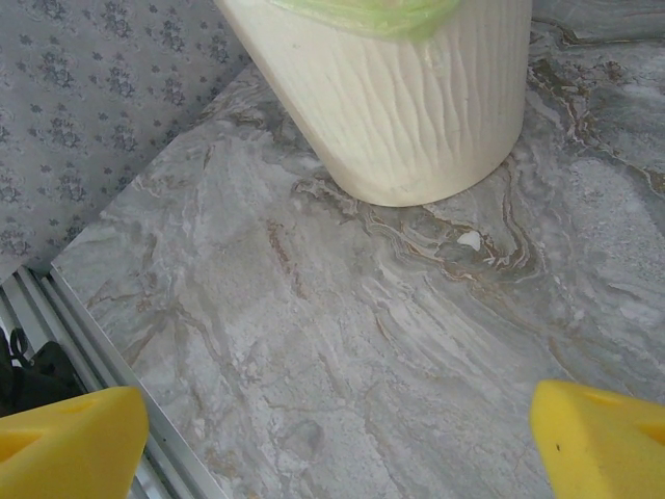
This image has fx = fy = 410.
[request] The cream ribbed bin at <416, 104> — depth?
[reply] About 289 mm.
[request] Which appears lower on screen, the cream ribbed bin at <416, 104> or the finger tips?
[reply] The finger tips.
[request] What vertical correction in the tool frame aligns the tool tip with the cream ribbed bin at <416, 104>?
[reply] Up: 43 mm.
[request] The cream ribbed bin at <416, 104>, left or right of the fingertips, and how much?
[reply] Right: 59 mm.
